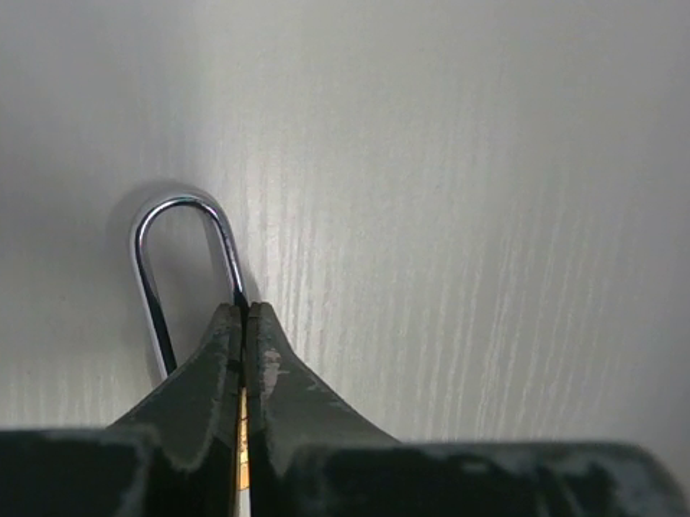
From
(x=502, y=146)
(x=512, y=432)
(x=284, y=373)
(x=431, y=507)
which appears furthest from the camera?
(x=512, y=432)

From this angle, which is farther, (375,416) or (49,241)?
(375,416)

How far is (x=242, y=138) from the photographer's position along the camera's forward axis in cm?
13.5

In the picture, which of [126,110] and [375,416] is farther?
[375,416]

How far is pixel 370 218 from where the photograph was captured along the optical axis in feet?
0.497

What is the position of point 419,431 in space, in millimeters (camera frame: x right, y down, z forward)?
(20, 47, 177)

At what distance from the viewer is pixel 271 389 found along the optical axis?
9.4 centimetres

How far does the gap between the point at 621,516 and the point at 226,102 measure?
0.377 ft

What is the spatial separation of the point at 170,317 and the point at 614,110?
0.121m

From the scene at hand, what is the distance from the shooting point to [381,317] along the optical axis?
161 millimetres

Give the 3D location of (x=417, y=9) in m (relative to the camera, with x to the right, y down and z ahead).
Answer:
(0.015, -0.055, 0.139)

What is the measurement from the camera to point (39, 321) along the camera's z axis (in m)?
0.132

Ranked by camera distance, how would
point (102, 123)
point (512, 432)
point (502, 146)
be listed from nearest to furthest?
point (102, 123) → point (502, 146) → point (512, 432)

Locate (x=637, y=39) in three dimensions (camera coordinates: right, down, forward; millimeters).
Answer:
(70, -53, 161)

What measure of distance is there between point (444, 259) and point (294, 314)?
0.040 meters

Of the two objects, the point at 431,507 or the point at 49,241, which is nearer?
the point at 431,507

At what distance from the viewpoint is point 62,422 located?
0.463ft

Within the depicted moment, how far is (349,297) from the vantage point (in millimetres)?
156

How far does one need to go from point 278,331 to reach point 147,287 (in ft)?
0.114

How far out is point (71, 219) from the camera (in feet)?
0.418

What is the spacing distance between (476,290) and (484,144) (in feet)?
0.124

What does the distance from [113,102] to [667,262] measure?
0.506 feet

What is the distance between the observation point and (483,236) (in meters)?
0.164
